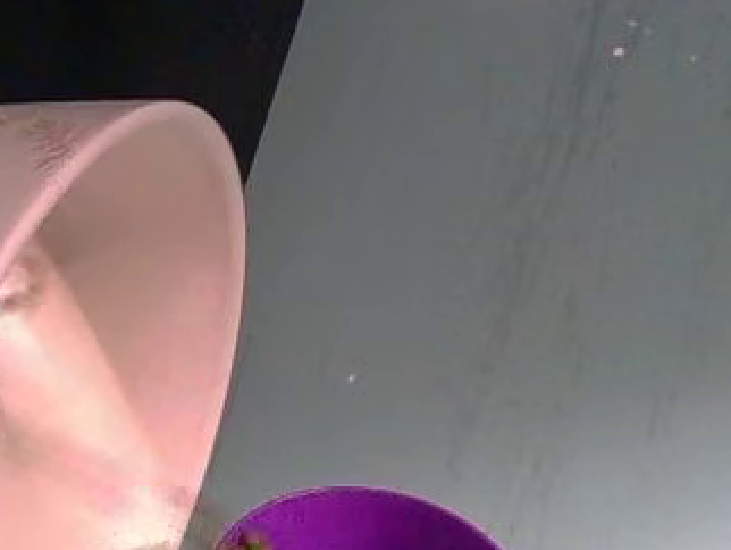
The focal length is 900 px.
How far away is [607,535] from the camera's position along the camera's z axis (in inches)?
27.11

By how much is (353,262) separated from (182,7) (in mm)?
434

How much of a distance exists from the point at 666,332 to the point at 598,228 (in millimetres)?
98

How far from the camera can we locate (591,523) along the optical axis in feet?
2.27

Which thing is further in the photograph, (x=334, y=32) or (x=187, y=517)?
(x=334, y=32)

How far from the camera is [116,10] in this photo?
0.28m

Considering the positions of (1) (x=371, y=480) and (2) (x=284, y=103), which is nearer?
(1) (x=371, y=480)

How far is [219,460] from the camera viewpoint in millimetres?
725

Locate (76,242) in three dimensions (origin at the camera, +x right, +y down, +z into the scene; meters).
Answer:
(-0.067, -0.008, 0.204)

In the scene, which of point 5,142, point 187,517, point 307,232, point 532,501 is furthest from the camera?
point 307,232

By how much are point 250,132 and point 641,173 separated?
41.6 cm

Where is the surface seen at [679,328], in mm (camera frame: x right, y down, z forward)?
(245, 42, 719)

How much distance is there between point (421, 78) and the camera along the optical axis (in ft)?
2.56

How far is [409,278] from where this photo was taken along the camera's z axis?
2.438 feet

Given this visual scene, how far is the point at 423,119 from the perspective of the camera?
0.77 metres

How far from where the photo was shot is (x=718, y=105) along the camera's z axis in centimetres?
75.6

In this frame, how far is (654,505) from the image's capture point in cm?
69.1

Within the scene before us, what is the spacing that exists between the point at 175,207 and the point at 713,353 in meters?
0.61

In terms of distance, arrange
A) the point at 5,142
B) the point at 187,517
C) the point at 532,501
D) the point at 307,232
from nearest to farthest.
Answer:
the point at 5,142, the point at 187,517, the point at 532,501, the point at 307,232

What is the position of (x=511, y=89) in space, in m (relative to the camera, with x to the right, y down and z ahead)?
(0.122, -0.156, 0.771)

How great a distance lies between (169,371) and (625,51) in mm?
649

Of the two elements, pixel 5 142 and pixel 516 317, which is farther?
pixel 516 317

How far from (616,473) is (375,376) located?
0.20 meters
